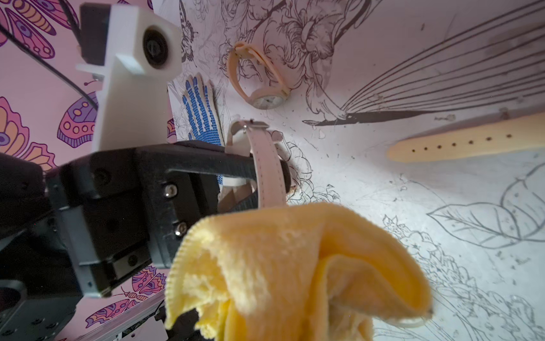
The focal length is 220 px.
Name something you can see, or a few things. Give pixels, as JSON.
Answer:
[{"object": "bunched yellow cloth", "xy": [294, 270]}]

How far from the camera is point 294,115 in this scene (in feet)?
0.686

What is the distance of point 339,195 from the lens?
0.629 ft

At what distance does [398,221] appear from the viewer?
0.156 metres

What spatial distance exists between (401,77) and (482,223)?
3.56 inches

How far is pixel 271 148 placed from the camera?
0.352 ft

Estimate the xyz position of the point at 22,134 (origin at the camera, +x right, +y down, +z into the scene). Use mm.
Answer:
(-471, -63, 417)

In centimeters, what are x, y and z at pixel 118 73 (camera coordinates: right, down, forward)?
(-8.6, -5.0, 12.4)

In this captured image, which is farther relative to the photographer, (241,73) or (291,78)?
(241,73)

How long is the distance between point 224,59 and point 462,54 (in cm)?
24.3

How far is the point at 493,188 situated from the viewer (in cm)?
11.2

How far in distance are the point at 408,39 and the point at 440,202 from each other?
0.305ft

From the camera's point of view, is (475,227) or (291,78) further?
(291,78)

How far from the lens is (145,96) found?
0.457 ft

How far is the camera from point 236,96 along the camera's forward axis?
0.277 metres

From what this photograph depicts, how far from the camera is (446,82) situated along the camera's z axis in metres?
0.116

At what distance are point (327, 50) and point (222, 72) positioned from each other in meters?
0.168

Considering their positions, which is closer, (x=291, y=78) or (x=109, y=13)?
(x=109, y=13)
